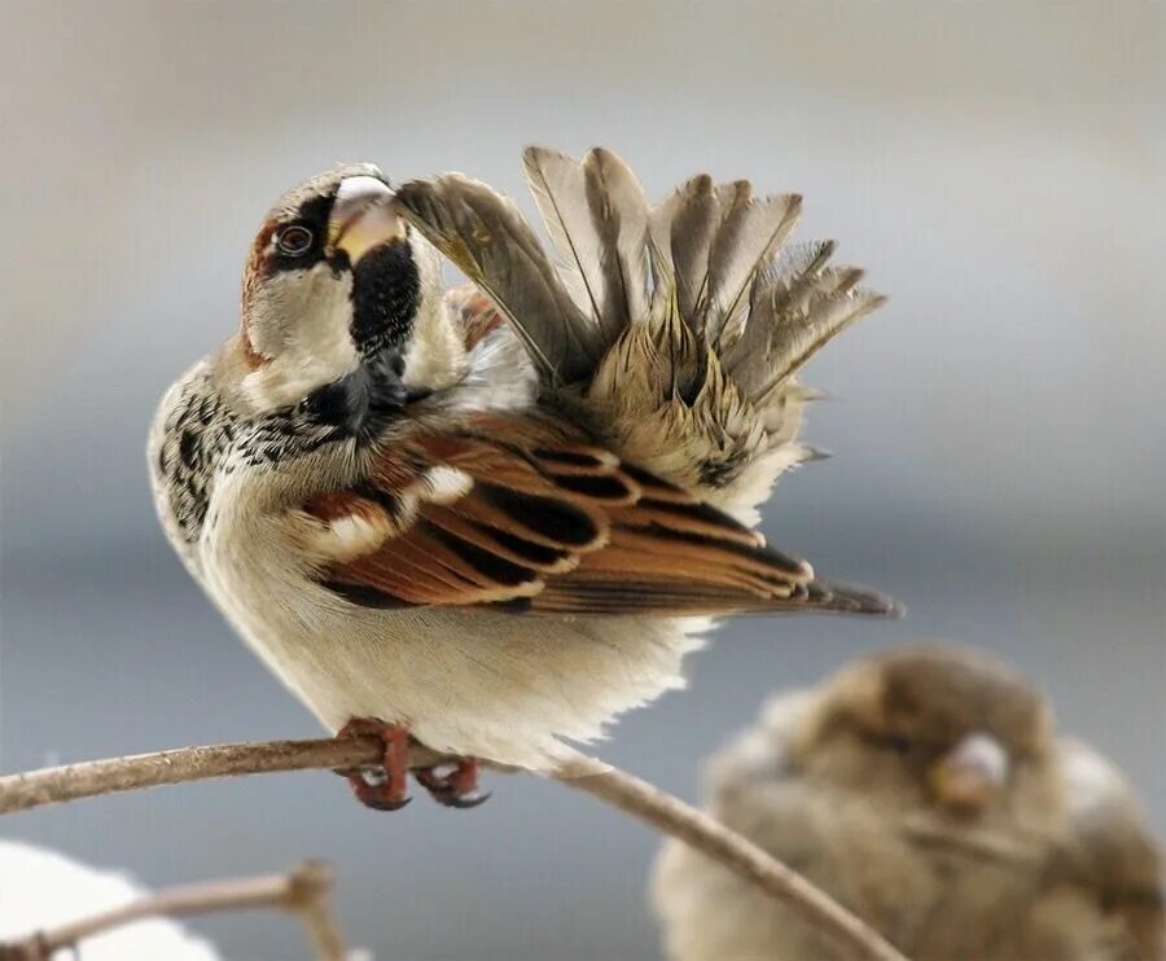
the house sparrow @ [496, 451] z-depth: 31 cm
